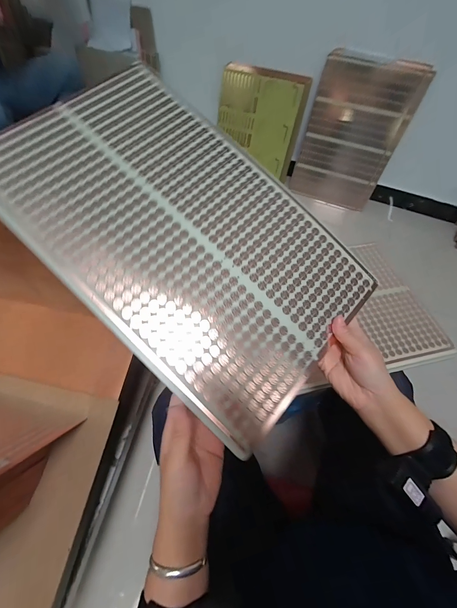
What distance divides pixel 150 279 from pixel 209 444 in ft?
0.67

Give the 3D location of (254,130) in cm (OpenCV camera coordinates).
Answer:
(13.6, -92.5, 134.4)

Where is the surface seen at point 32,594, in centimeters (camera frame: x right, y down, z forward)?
(-30.8, 45.6, 39.5)

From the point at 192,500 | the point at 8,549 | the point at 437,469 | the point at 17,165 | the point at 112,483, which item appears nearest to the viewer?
the point at 192,500

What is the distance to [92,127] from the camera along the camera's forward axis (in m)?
0.34

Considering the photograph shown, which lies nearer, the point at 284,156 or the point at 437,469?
the point at 437,469

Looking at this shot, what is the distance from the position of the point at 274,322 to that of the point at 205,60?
6.987ft

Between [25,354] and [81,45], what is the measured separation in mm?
1721

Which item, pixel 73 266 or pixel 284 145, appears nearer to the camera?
pixel 73 266

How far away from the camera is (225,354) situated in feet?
0.97

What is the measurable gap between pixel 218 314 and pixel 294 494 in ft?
2.00

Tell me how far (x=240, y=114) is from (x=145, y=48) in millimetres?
581

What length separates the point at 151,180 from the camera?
0.34 metres

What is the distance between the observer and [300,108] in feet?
4.06

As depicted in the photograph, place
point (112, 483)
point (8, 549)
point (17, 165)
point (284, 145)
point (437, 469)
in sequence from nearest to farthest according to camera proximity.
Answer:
point (437, 469)
point (17, 165)
point (8, 549)
point (112, 483)
point (284, 145)

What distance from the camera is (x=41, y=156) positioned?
327mm

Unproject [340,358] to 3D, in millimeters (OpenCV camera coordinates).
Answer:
(146, 71, 329)

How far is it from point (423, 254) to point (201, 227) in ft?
5.43

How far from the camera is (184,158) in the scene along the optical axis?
35.0 cm

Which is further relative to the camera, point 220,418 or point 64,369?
point 64,369

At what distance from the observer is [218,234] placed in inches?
12.93

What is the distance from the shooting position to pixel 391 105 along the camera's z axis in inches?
41.71

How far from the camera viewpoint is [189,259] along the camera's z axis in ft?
1.03
